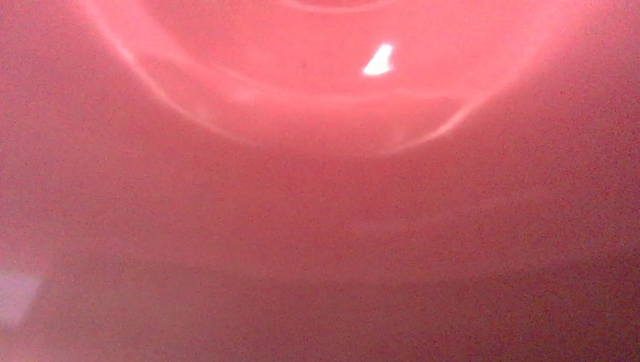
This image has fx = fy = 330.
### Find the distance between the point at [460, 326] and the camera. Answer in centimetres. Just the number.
2

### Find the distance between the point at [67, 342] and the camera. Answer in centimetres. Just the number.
2

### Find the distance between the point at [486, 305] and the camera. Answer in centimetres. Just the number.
2

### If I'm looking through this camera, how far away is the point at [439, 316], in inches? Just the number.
1

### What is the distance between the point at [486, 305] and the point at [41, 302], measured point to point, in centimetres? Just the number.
3

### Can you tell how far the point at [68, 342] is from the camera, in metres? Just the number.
0.02

